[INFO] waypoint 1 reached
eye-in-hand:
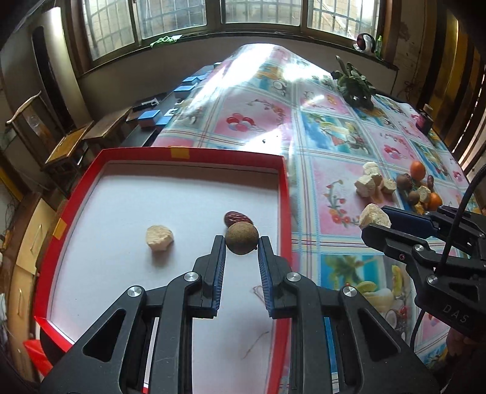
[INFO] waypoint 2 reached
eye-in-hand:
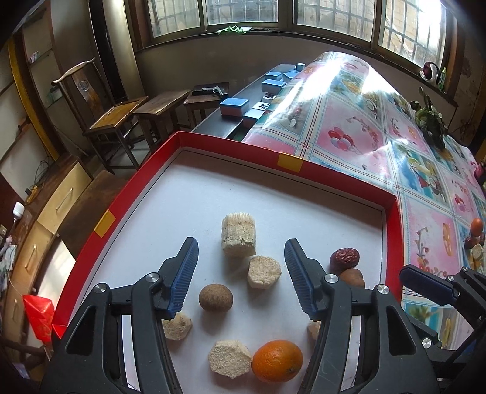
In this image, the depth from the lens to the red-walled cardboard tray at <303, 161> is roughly 17.4cm.
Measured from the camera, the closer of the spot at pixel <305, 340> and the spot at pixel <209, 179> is the spot at pixel <305, 340>.
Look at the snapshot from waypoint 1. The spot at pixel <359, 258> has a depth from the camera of 16.3cm.
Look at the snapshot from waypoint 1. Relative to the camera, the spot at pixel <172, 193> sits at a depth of 20.7cm.
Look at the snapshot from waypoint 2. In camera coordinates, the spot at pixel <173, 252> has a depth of 14.8cm.
